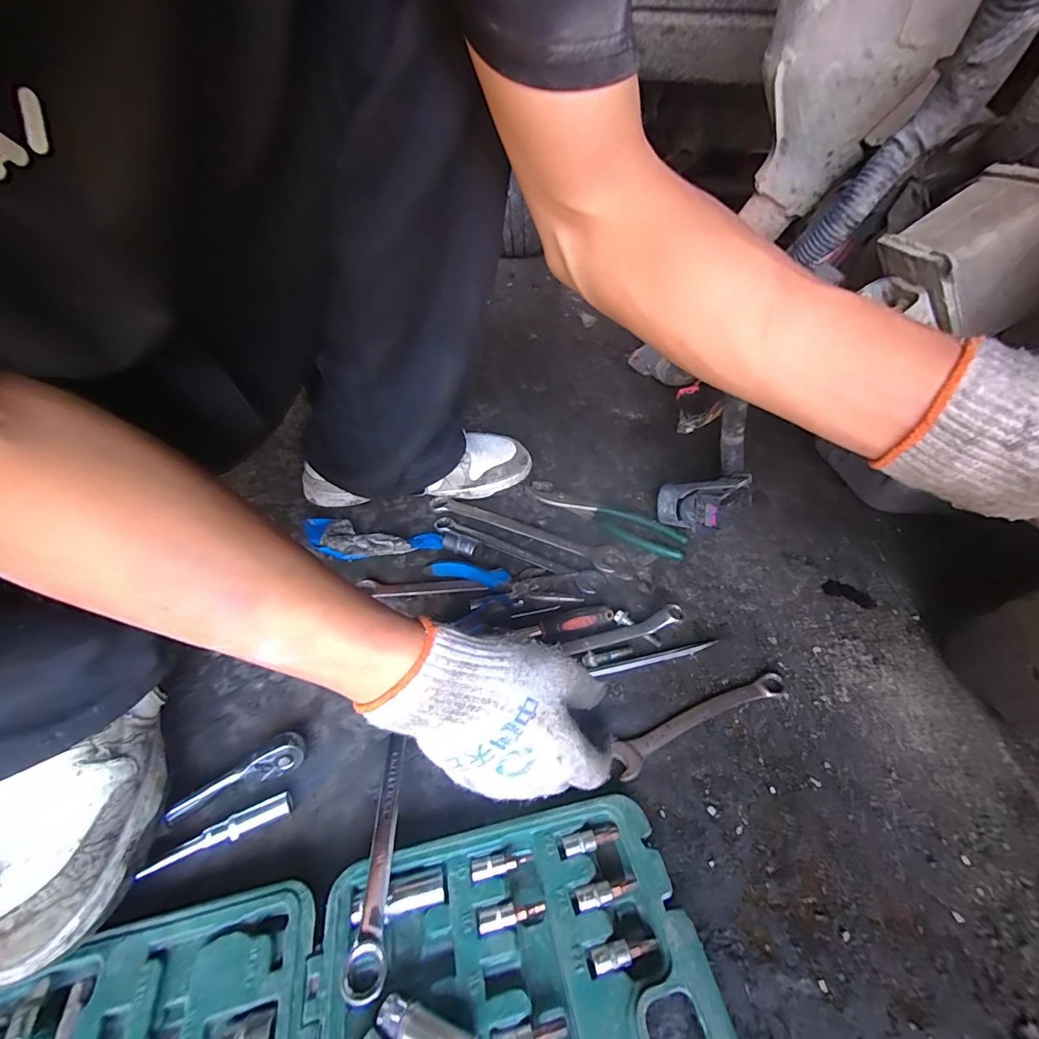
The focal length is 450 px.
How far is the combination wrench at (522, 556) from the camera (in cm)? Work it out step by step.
Edges: (434, 524), (606, 582)
Real span across the line of sight: about 19.4 cm
Span in the image = sqrt((606 - 434)^2 + (582 - 524)^2) = 182 px
Distance from the camera = focal length * real span / span in the image = 450 * 19.4 / 182 = 48.0 cm
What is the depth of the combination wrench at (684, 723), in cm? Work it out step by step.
Edges: (618, 764), (777, 673)
Real span across the line of sight: about 14.1 cm
Span in the image = sqrt((777 - 618)^2 + (764 - 673)^2) = 183 px
Distance from the camera = focal length * real span / span in the image = 450 * 14.1 / 183 = 34.7 cm
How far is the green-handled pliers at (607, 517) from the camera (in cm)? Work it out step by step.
Edges: (525, 488), (684, 549)
Real span across the line of sight: about 19.6 cm
Span in the image = sqrt((684 - 525)^2 + (549 - 488)^2) = 170 px
Distance from the camera = focal length * real span / span in the image = 450 * 19.6 / 170 = 51.9 cm
